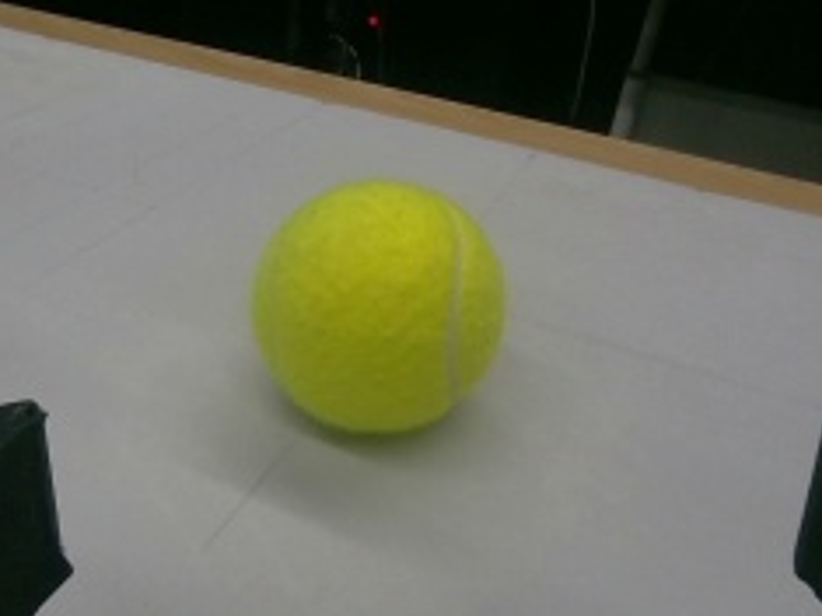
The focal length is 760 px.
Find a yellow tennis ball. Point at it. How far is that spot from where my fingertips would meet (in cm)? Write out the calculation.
Where the fingertips would meet: pixel (422, 450), depth ~ 11.2 cm
Yellow tennis ball: pixel (376, 295), depth ~ 17.4 cm
Ahead = object depth - fingertip depth = 17.4 - 11.2 = 6.2 cm
Right of the fingertips ~ -0.6 cm
Down from the fingertips ~ -3.2 cm
Distance = sqrt(ahead**2 + right**2 + down**2) = sqrt(6.2**2 + (-0.6)**2 + (-3.2)**2) = 7.0 cm
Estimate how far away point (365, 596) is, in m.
0.18
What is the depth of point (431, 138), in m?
0.38
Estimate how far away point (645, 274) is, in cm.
29.6
